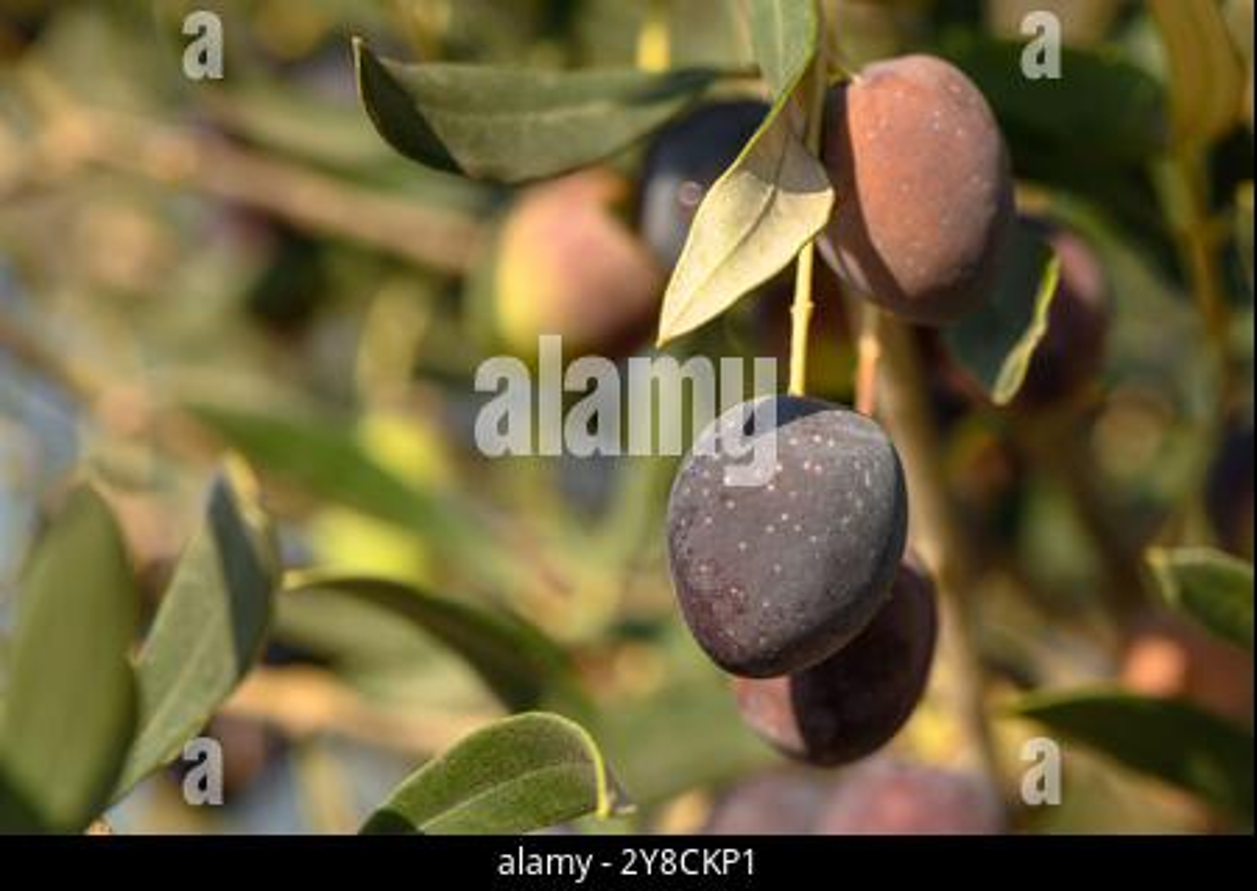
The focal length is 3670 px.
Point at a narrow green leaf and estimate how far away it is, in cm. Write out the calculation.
Pixel: (518, 113)
Opposite edges: (367, 113), (705, 90)
Apparent size = sqrt((705 - 367)^2 + (113 - 90)^2) = 339 px
True size ≈ 2.9 cm
Distance from the camera = focal length * true size / apparent size = 3670 * 2.9 / 339 = 31.4 cm
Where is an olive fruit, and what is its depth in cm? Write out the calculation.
Pixel: (786, 532)
Opposite edges: (741, 674), (825, 403)
Apparent size = sqrt((825 - 741)^2 + (674 - 403)^2) = 284 px
True size ≈ 2.2 cm
Distance from the camera = focal length * true size / apparent size = 3670 * 2.2 / 284 = 28.4 cm
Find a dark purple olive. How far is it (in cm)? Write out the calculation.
Pixel: (853, 685)
Opposite edges: (775, 747), (934, 615)
Apparent size = sqrt((934 - 775)^2 + (747 - 615)^2) = 207 px
True size ≈ 1.7 cm
Distance from the camera = focal length * true size / apparent size = 3670 * 1.7 / 207 = 30.1 cm
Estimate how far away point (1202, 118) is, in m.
0.354
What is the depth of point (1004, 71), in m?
0.360
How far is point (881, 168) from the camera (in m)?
0.292
